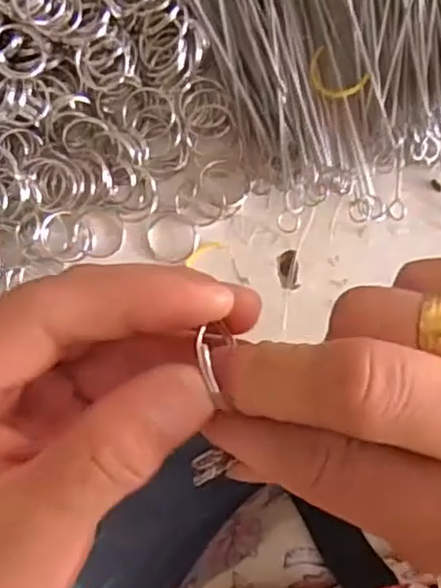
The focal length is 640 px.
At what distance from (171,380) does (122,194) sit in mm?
178

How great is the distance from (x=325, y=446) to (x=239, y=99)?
0.202m

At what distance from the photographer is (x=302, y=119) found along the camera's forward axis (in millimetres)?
293

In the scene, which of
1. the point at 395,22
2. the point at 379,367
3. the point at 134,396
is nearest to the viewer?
the point at 379,367

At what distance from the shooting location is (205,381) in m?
0.142

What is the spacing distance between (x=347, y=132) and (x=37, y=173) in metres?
0.146

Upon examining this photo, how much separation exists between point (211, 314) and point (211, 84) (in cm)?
19.1

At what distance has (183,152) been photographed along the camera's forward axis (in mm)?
304

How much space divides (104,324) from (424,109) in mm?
206

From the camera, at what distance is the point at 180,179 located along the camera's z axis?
12.12 inches

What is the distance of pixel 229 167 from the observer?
0.305 metres

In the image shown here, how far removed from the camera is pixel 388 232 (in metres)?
0.306

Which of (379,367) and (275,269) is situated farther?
(275,269)

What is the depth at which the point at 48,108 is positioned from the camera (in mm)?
291

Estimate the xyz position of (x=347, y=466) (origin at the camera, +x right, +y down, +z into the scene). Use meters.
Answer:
(0.026, 0.035, 0.134)

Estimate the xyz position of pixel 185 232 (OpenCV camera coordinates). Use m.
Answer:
(-0.017, -0.030, 0.310)

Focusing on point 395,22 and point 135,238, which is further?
point 135,238

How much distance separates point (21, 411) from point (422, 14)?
23.4 cm

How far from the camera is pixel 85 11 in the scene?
293 millimetres

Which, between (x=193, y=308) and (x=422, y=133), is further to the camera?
(x=422, y=133)

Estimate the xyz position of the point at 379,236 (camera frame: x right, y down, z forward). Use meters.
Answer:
(0.074, -0.027, 0.306)

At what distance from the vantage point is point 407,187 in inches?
12.06

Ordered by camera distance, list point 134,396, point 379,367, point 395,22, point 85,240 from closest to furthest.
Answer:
point 379,367, point 134,396, point 395,22, point 85,240
